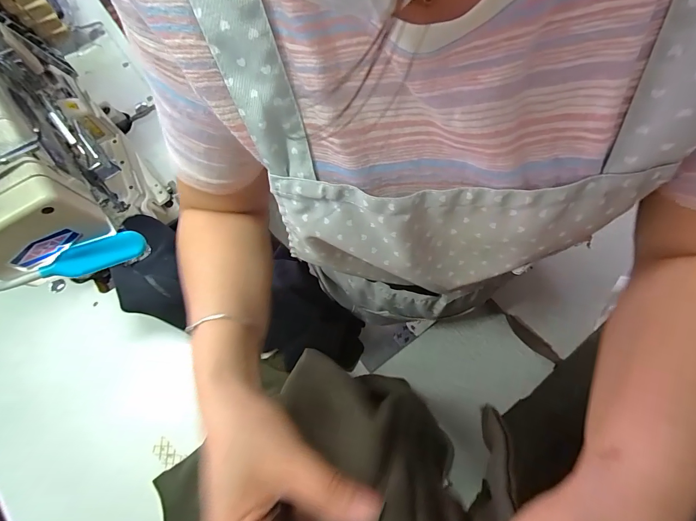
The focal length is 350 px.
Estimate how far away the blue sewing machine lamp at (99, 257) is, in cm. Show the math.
Edge pixels: (39, 274), (145, 240)
Physical size ~ 10.8 cm
Size in the image = sqrt((145 - 39)**2 + (274 - 240)**2) = 111 px
Distance from the camera = focal length * physical size / size in the image = 350 * 10.8 / 111 = 34.1 cm
